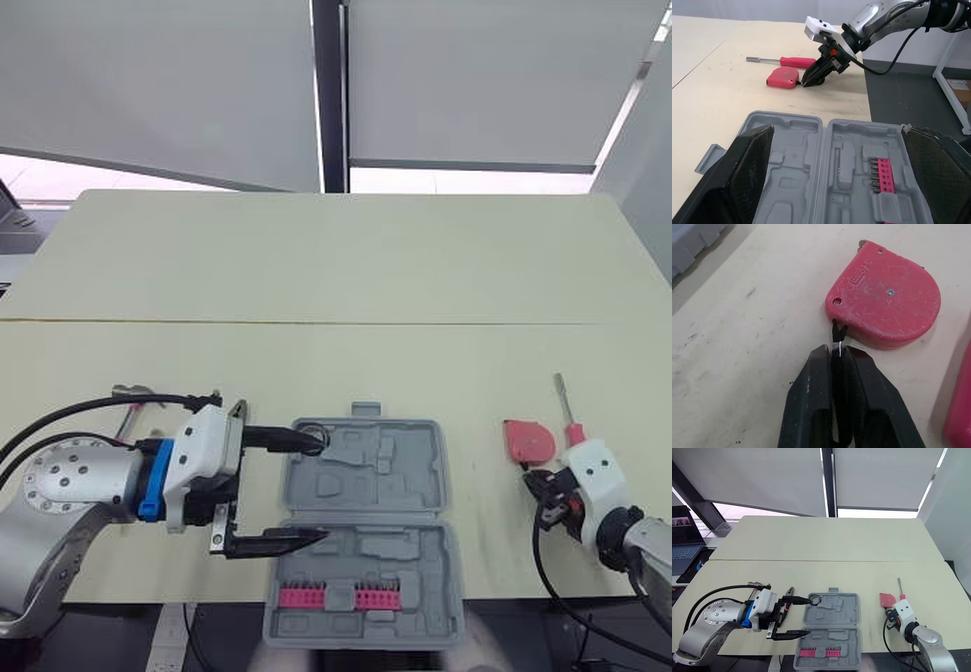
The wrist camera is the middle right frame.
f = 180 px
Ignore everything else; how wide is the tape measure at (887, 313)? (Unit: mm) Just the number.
55
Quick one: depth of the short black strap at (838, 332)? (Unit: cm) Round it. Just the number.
10
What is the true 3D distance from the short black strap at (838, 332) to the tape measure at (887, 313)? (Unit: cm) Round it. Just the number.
3
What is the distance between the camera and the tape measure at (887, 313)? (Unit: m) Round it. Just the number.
0.09
